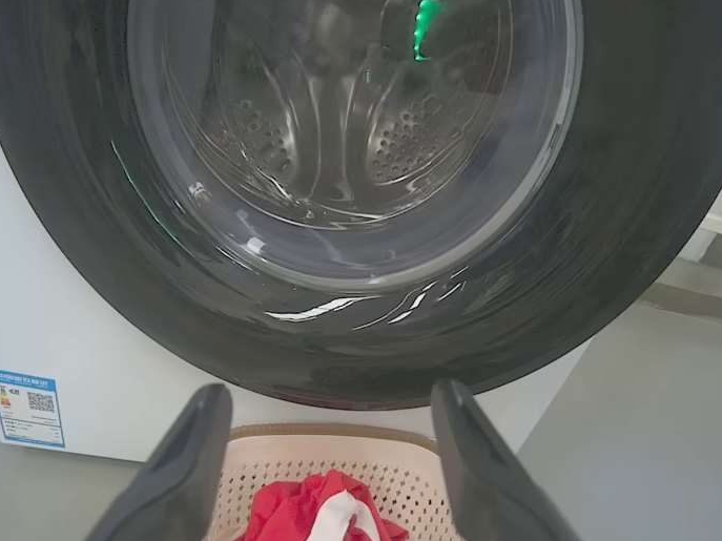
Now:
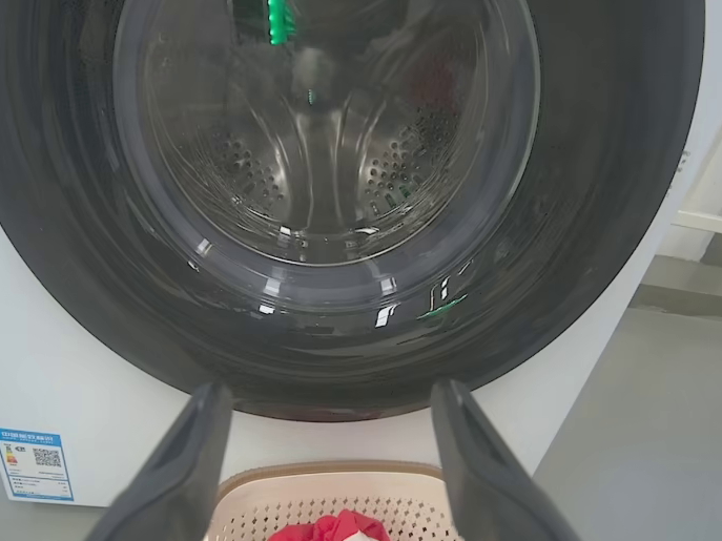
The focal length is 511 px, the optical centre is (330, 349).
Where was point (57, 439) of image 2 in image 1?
[51, 384]
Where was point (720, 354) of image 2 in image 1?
[710, 354]
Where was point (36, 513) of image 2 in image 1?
[27, 458]
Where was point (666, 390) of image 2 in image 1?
[654, 384]
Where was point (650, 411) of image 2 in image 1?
[636, 403]
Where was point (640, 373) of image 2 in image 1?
[630, 366]
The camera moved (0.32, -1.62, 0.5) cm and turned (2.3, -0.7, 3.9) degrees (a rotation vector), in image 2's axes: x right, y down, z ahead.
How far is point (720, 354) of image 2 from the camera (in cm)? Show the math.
In image 1: (710, 354)
Lens distortion: too large to triangulate
Estimated depth: about 128.5 cm
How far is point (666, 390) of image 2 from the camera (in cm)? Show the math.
In image 1: (654, 384)
Lens distortion: small
Without the rotation = (654, 384) rotated by (-2.3, 0.7, -3.9) degrees = (666, 382)
Shift in y = 382 - 390 = -8 px, too small to triangulate
Estimated depth: about 110.2 cm
